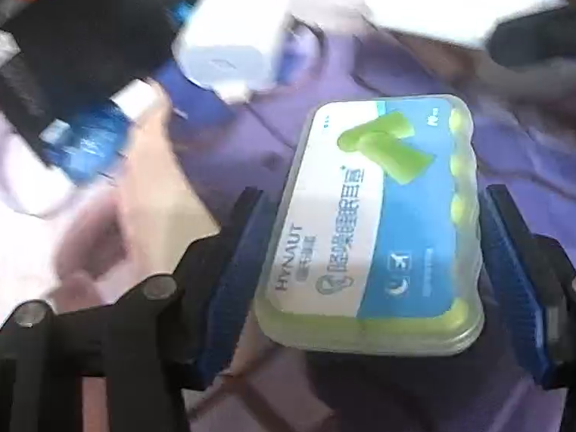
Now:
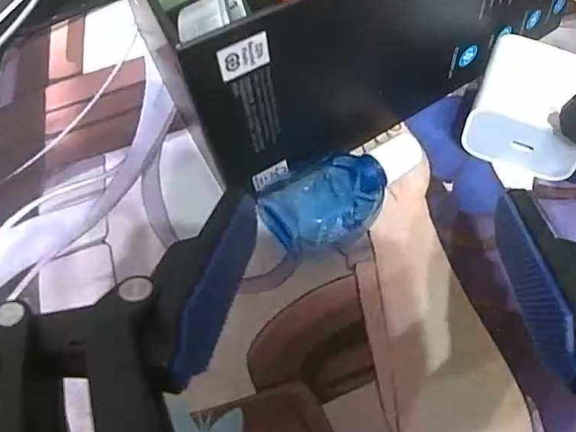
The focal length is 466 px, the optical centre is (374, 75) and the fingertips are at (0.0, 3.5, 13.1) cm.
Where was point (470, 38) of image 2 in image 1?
out of view
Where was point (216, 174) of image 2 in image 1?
[26, 143]
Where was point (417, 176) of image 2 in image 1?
[158, 110]
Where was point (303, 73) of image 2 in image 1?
[54, 55]
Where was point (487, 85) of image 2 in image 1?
[190, 28]
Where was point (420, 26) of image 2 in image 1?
out of view
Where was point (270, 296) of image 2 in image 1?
[64, 220]
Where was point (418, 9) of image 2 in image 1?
out of view
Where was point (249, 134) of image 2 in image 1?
[23, 102]
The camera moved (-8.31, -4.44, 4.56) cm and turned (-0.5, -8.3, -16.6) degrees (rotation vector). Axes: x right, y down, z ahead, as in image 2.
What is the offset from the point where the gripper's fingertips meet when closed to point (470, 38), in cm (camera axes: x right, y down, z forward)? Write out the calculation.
Match in image 1: out of view, so can't triangulate
Depth by eye ≈ 16.9 cm
Right of the camera = (x − centre x) × depth ÷ focal length = (470 − 374) × 16.9 ÷ 466 = 3.5 cm
Down from the camera = (y − centre y) × depth ÷ focal length = (38 − 75) × 16.9 ÷ 466 = -1.3 cm
Offset = (right, down, depth) − fingertips = (3.5, -1.3, 16.9) − (0.0, 3.5, 13.1) = (3.5, -4.8, 3.8) cm
Would the fingertips close on that exact spot? no
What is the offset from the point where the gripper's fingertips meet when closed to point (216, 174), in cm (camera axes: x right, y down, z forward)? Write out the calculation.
Match in image 1: (26, 143)
Lens distortion: too large to triangulate
Depth by eye ≈ 13.8 cm
Right of the camera ≈ -5.0 cm
Down from the camera ≈ 3.1 cm
Offset = (right, down, depth) − fingertips = (-5.0, 3.1, 13.8) − (0.0, 3.5, 13.1) = (-5.0, -0.4, 0.7) cm
Would the fingertips close on that exact spot? maybe
